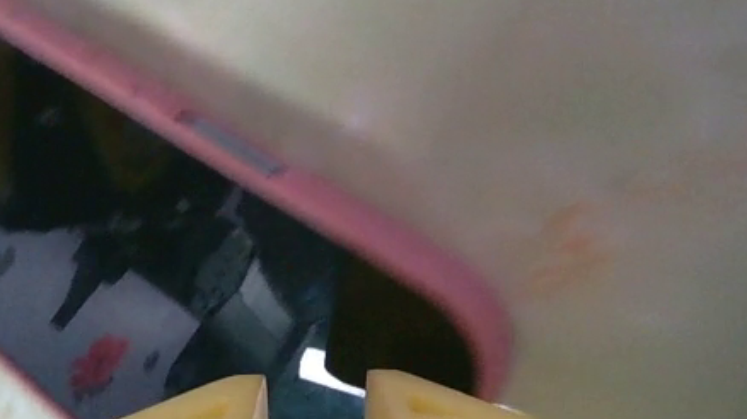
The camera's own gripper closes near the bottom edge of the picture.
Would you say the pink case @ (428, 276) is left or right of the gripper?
Should be right.
